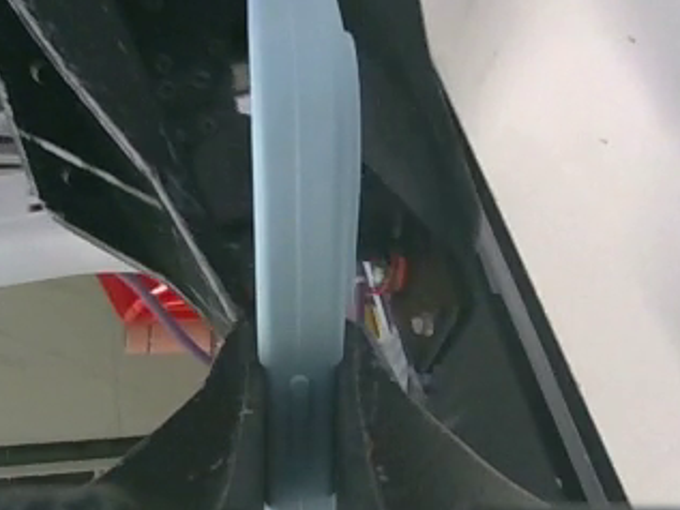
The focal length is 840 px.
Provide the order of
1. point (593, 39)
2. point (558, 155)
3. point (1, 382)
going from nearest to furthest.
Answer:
point (593, 39) → point (558, 155) → point (1, 382)

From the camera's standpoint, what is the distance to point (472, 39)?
1.432ft

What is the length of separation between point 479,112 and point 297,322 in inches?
13.27

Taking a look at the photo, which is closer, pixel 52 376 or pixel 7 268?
pixel 7 268

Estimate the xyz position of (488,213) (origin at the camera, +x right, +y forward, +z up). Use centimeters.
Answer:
(7.5, 42.8, 2.2)

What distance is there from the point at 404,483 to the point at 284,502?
5.3 cm

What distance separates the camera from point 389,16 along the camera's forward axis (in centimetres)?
18.7

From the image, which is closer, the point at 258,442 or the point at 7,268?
the point at 258,442

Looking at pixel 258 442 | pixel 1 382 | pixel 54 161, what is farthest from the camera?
pixel 1 382

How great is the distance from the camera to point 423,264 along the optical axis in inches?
18.79

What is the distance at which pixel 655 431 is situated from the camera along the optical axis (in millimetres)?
308

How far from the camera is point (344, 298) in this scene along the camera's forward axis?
0.114 m

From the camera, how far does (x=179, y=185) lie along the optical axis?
0.167m

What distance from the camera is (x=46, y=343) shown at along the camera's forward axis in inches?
110.62

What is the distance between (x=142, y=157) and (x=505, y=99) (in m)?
0.277

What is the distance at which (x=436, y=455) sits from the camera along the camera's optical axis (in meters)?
0.087

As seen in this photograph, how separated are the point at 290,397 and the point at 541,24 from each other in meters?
0.301

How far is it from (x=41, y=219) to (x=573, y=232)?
0.258 metres

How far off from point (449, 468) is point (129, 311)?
2.947 feet

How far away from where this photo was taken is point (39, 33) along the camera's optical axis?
158 mm

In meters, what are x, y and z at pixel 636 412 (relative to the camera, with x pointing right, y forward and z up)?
(0.111, 0.319, -0.059)

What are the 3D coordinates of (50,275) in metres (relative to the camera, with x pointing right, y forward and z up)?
(-0.156, 0.440, -0.010)

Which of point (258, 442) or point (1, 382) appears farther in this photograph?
point (1, 382)
